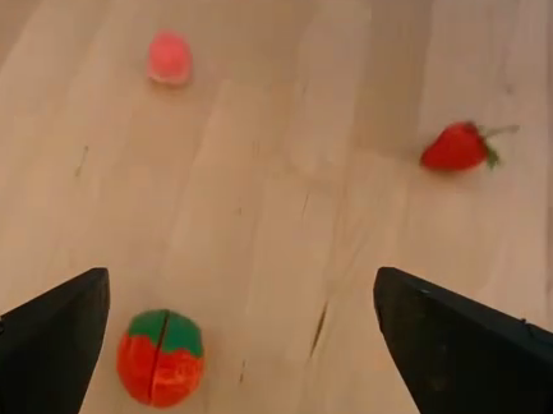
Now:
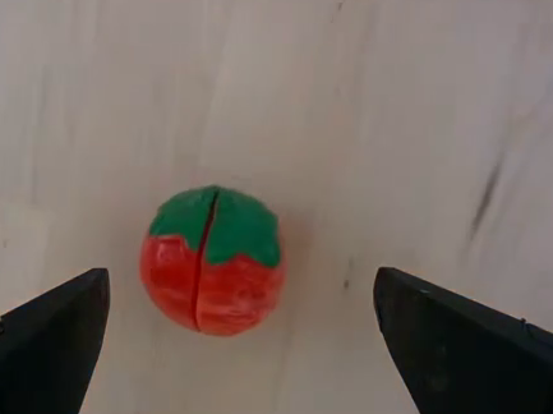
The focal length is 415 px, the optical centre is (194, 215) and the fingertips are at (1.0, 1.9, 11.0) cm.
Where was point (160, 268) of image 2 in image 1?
[132, 356]
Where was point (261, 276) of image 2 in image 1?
[191, 362]
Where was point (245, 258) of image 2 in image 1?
[183, 350]
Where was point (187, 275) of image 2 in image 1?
[148, 360]
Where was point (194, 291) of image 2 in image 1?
[152, 371]
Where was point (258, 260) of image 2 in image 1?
[191, 352]
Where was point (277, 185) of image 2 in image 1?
[203, 314]
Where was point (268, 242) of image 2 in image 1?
[197, 342]
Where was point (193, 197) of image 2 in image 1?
[156, 316]
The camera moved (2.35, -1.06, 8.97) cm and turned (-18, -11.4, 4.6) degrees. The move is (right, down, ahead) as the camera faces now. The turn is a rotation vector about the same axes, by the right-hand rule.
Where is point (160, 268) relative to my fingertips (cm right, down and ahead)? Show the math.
In image 1: (132, 356)
Lens distortion: small
Corrected for the turn = (132, 356) rotated by (18, 11.4, -4.6) degrees = (222, 221)
Disparity in x = 222 - 160 = 62 px
Pixels from centre = 222 - 194 = 28 px
Depth = (focal length * move right - pixels from centre * move ahead) / disparity = (415 * 2.35 - 28 * 8.97) / 62 = (975.25 - 251.16) / 62 = 724.09 / 62 = 11.7 cm
Right of the camera = (x - centre x) * depth / focal length = (160 - 194) * 11.7 / 415 = -1.0 cm
Down from the camera = (y - centre y) * depth / focal length = (268 - 215) * 11.7 / 415 = 1.5 cm
From the fingertips = (right, down, depth) - fingertips = (-1.0, 1.5, 11.7) - (1.0, 1.9, 11.0) = (-2.0, -0.4, 0.7) cm
Between the fingers? maybe
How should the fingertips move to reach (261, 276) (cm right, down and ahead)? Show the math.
In image 1: (191, 362)
Lens distortion: small
Corrected for the turn = (191, 362) rotated by (18, 11.4, -4.6) degrees = (279, 224)
Disparity in y = 224 - 276 = -52 px
Pixels from centre = 224 - 215 = 9 px
Depth = (focal length * move down - pixels from centre * move ahead) / disparity = (415 * (-1.06) - 9 * 8.97) / (-52) = (-439.9 - 80.73) / (-52) = -520.63 / (-52) = 10.0 cm
Right of the camera = (x - centre x) * depth / focal length = (261 - 194) * 10.0 / 415 = 1.6 cm
Down from the camera = (y - centre y) * depth / focal length = (276 - 215) * 10.0 / 415 = 1.5 cm
From the fingertips = (right, down, depth) - fingertips = (1.6, 1.5, 10.0) - (1.0, 1.9, 11.0) = (0.6, -0.4, -1.0) cm
Between the fingers? yes
